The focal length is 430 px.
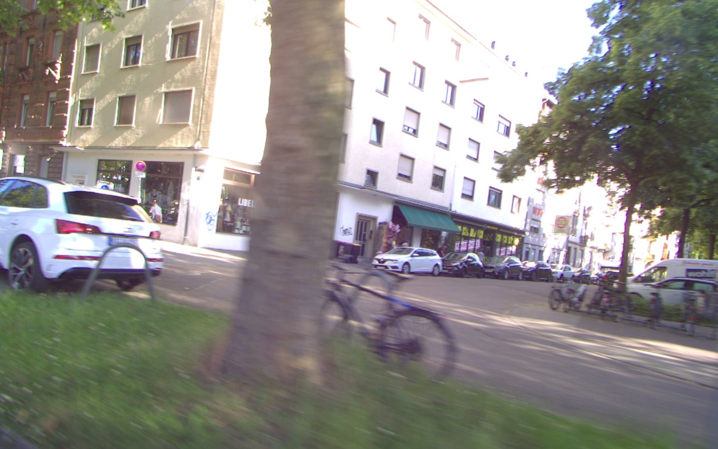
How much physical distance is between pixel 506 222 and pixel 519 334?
31.0m

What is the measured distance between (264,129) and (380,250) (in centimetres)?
2285

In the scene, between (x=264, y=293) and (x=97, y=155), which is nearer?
(x=264, y=293)

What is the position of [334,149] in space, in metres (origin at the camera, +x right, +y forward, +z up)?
(-0.18, 3.12, 0.51)

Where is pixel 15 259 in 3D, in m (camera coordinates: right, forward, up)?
(-4.82, 5.82, -0.46)

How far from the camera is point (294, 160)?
295cm

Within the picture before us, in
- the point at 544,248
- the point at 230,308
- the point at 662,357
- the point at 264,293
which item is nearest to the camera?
the point at 264,293

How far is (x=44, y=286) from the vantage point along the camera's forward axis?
567 cm

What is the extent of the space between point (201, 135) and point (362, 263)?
11.5m

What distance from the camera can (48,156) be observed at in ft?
81.9

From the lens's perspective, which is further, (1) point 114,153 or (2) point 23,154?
(2) point 23,154

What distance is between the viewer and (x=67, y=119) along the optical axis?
24.2 metres

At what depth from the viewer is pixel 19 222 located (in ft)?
19.1

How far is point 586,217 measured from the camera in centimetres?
5290

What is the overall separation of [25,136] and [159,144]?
1329 cm

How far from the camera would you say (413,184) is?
28622 mm

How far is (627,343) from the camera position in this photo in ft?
31.6

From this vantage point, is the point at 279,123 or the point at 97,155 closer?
the point at 279,123

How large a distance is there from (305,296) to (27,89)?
107 feet

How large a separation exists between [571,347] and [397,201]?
63.9ft

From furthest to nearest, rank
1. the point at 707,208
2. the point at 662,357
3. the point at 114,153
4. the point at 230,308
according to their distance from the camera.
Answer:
1. the point at 707,208
2. the point at 114,153
3. the point at 662,357
4. the point at 230,308

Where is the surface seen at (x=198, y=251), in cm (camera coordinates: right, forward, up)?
(-657, 1735, -106)

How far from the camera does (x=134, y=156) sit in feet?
68.5
